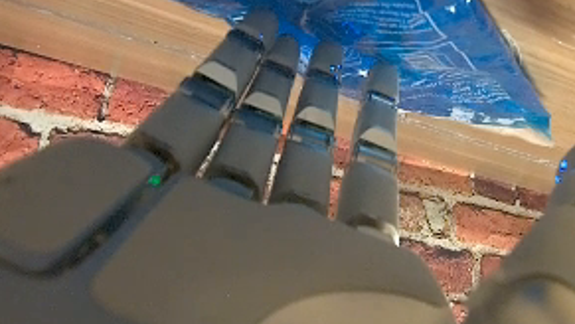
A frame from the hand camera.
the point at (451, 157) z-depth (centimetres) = 55.9
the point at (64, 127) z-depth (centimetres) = 56.4
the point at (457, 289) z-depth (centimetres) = 66.0
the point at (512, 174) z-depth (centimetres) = 57.3
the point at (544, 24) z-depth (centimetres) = 13.4
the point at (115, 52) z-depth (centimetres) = 39.8
